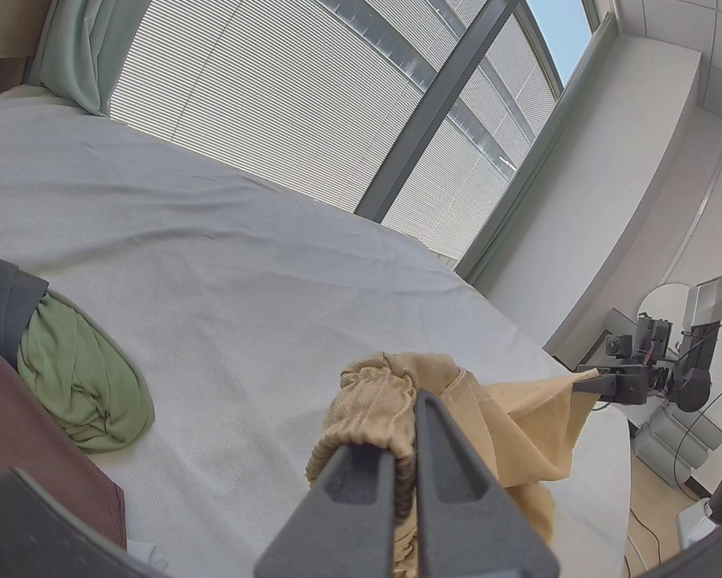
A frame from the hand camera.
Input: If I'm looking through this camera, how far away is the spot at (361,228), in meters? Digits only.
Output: 1.211
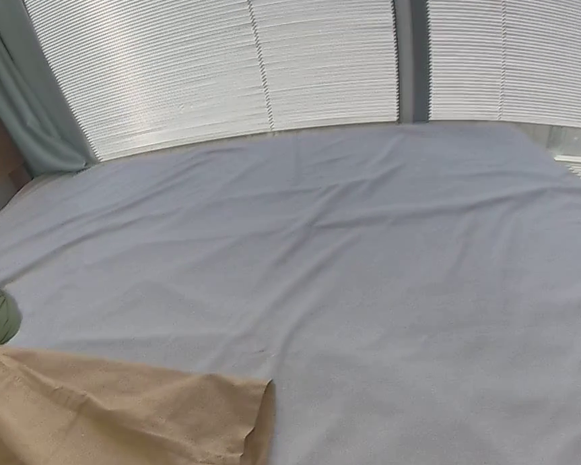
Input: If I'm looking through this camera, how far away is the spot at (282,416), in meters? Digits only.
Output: 0.364
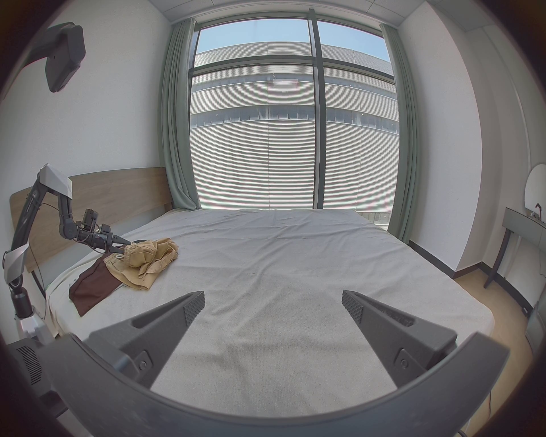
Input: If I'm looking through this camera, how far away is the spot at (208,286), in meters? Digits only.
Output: 0.461
